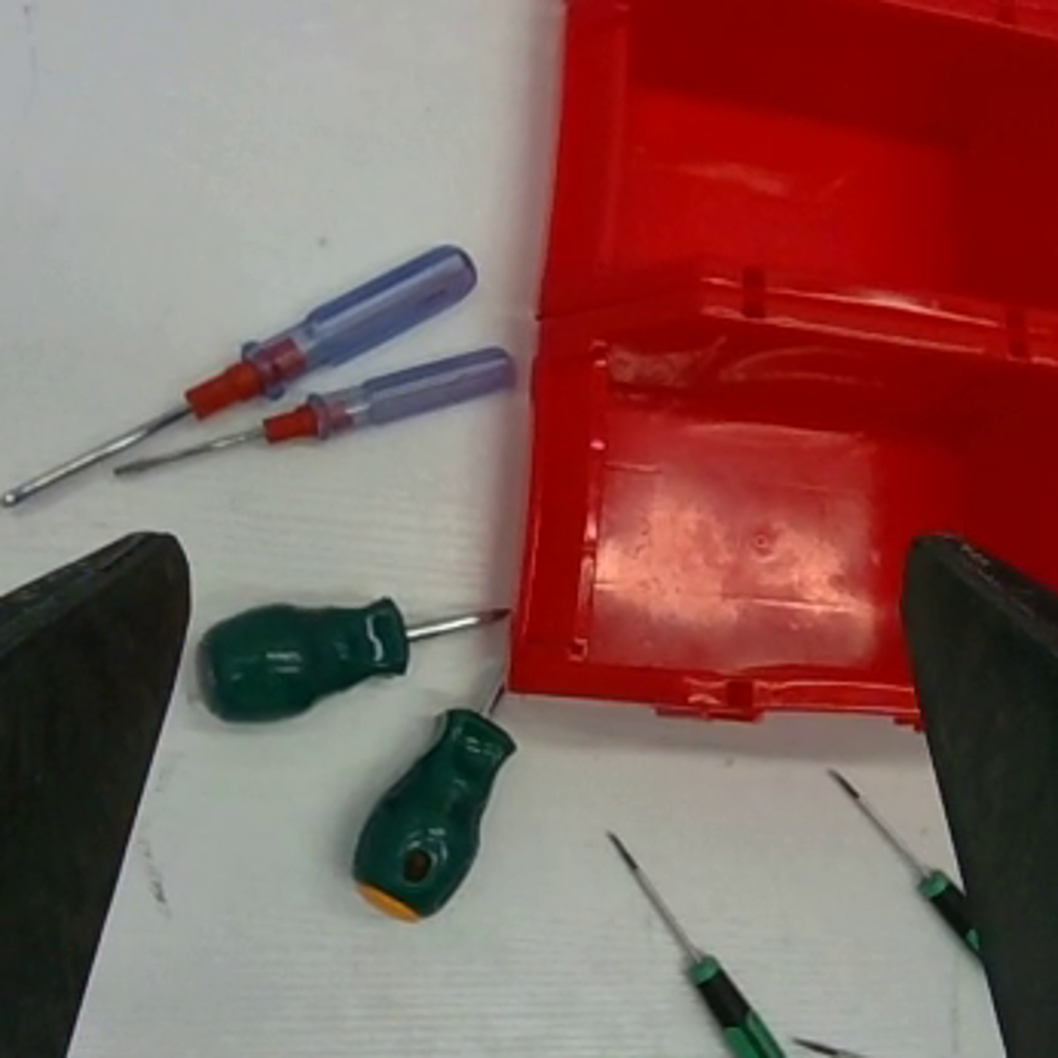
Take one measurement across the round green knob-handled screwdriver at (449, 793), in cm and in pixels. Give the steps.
Actual span ≈ 5.9 cm
Opposite edges: (380, 909), (491, 723)
Span in pixels = √((491 − 380)² + (909 − 723)²) = 217 px
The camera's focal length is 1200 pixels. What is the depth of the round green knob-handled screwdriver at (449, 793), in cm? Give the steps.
Depth = focal length × actual span / span in pixels = 1200 × 5.9 / 217 = 32.6 cm
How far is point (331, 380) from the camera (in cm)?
38.7
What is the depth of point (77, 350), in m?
0.37
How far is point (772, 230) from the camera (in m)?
0.45
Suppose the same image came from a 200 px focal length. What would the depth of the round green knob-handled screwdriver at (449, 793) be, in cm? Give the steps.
Depth = focal length × actual span / span in pixels = 200 × 5.9 / 217 = 5.4 cm
